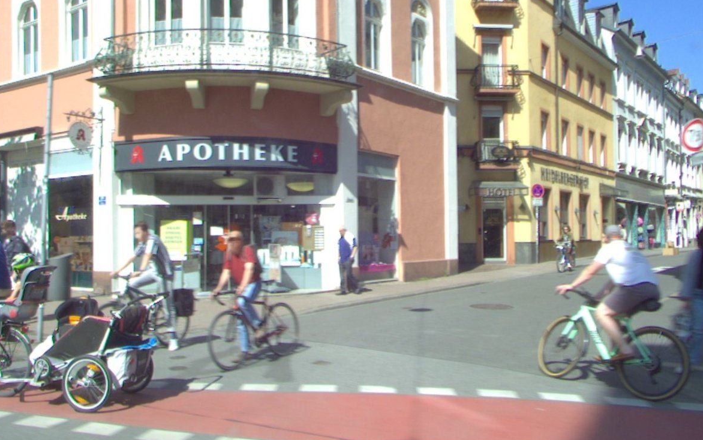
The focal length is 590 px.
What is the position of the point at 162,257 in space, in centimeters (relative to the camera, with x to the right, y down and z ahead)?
(-263, 51, 805)

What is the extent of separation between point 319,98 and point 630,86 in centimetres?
3079

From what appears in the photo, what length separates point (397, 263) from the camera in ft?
58.3

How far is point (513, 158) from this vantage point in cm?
2550

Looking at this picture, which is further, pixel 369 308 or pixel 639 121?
pixel 639 121

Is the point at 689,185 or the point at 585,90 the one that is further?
the point at 689,185

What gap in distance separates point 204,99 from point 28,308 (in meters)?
8.98

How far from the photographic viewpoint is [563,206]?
2911cm

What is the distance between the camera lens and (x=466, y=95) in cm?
2529

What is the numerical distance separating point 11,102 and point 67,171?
3420 mm

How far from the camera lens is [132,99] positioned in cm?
1412

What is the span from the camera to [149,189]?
1511cm

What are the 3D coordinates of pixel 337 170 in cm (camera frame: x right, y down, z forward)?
(-38, -125, 1553)

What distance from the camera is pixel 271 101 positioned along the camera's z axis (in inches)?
564

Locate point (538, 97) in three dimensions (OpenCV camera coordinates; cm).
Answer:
(816, -516, 2635)

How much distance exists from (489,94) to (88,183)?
16428mm

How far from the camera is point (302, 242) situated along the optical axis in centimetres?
1594

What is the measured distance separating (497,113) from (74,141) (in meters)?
17.7

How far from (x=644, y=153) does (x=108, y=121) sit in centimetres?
3730

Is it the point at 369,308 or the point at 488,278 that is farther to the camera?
the point at 488,278

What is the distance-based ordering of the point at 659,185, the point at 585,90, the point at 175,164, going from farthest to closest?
the point at 659,185, the point at 585,90, the point at 175,164

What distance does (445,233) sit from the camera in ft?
65.2

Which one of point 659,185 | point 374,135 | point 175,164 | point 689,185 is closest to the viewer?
point 175,164
